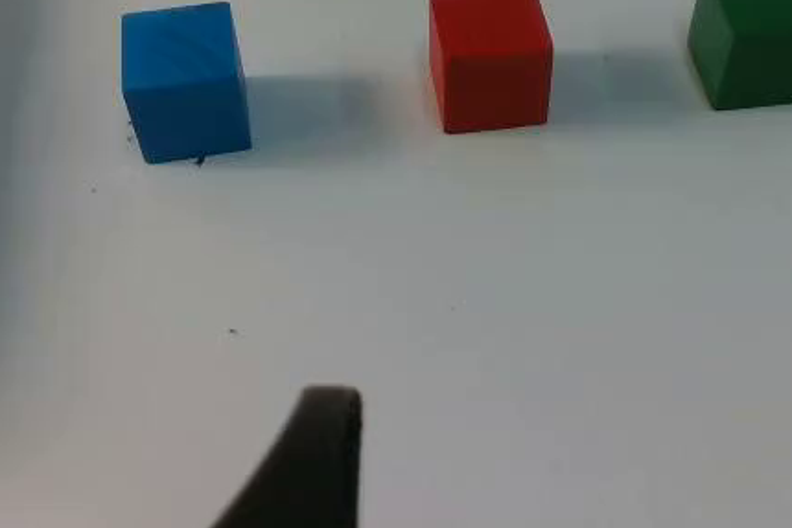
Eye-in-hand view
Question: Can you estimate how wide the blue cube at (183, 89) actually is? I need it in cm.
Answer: Approximately 5.1 cm.

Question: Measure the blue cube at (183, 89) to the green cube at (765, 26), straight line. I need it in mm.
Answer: Approximately 252 mm.

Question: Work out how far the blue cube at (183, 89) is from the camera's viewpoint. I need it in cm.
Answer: Approximately 47.9 cm.

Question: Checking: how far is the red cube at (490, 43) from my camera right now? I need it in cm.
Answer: Approximately 48.7 cm.

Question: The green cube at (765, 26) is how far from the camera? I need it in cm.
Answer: Approximately 48.7 cm.

